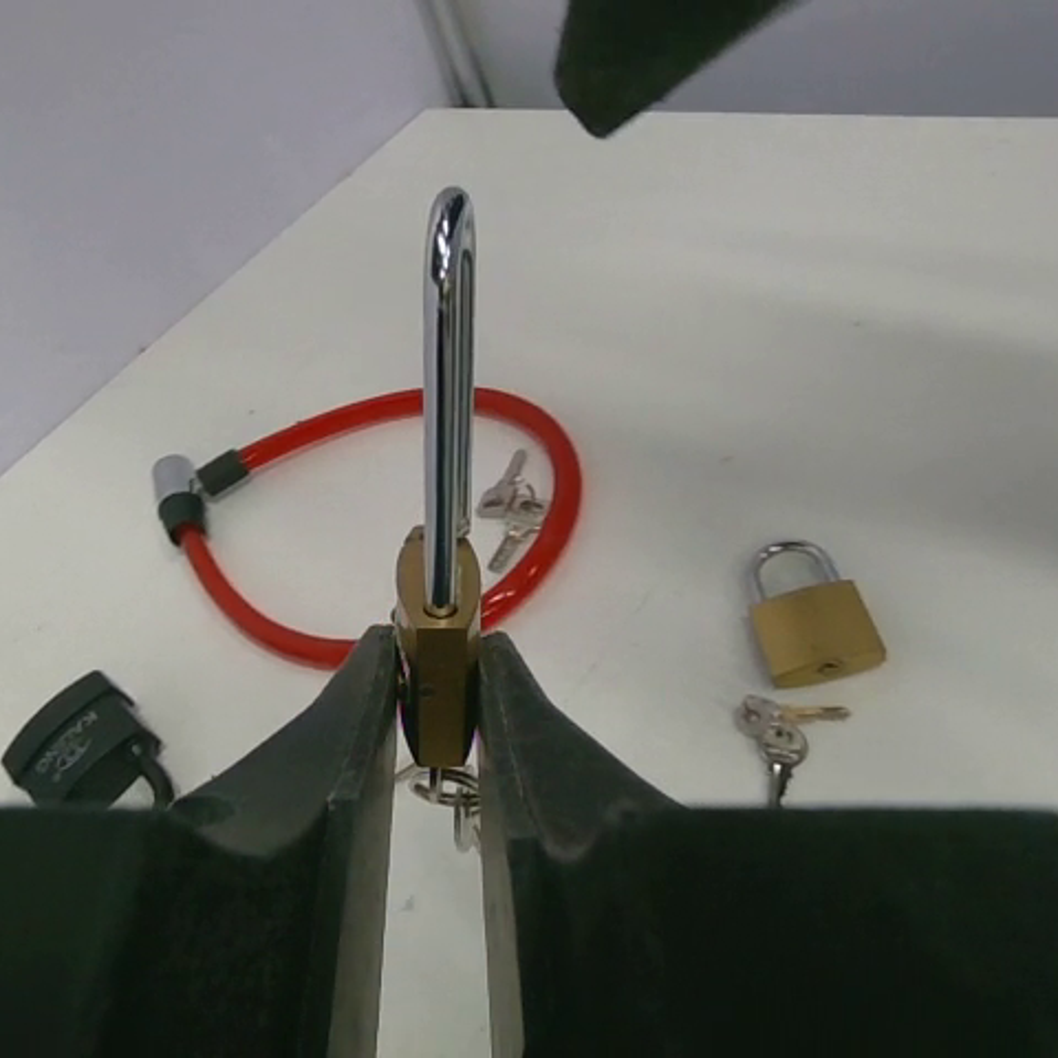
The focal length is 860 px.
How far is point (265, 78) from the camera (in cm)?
62.6
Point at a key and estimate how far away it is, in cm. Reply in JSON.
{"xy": [494, 501], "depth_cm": 39.1}
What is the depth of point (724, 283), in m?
0.437
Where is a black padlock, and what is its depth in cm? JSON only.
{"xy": [84, 750], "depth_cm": 35.5}
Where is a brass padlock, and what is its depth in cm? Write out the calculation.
Pixel: (818, 638)
Edges: (755, 628), (857, 594)
Apparent span = sqrt((857 - 755)^2 + (628 - 594)^2) = 108 px
True span: about 3.5 cm
Distance from the camera = focal length * true span / apparent span = 860 * 3.5 / 108 = 27.9 cm
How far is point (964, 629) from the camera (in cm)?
27.9
